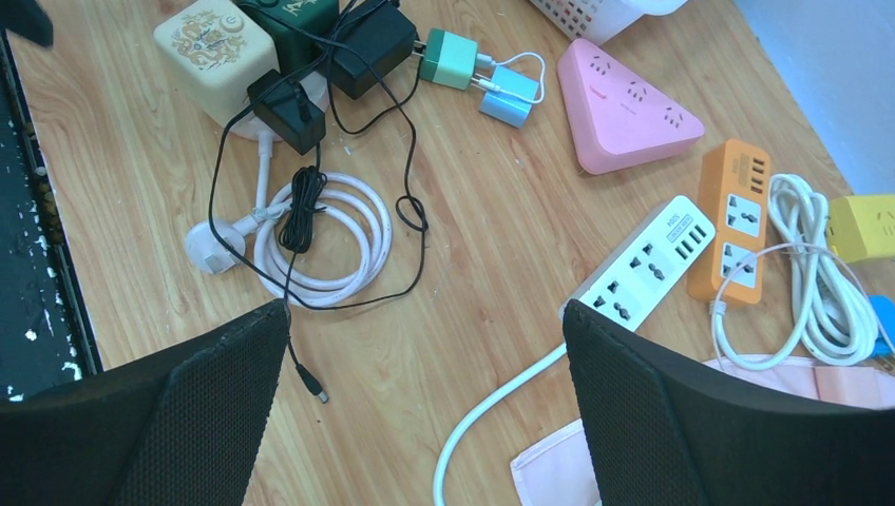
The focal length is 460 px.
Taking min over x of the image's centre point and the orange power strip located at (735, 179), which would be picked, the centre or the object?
The centre
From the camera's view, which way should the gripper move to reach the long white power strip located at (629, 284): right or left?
Right
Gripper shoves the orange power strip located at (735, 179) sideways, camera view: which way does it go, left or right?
Right
